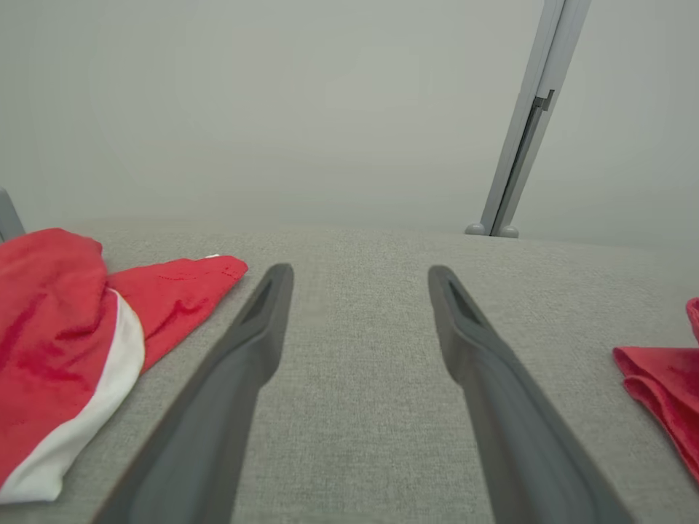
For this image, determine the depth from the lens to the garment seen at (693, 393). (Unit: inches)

7.7 in

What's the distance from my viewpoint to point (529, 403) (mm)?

63 mm

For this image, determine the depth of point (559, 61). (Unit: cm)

54.3 cm

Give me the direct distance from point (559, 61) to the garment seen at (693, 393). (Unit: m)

0.554 m

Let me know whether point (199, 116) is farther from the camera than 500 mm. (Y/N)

Y

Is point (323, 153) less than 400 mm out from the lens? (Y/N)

N

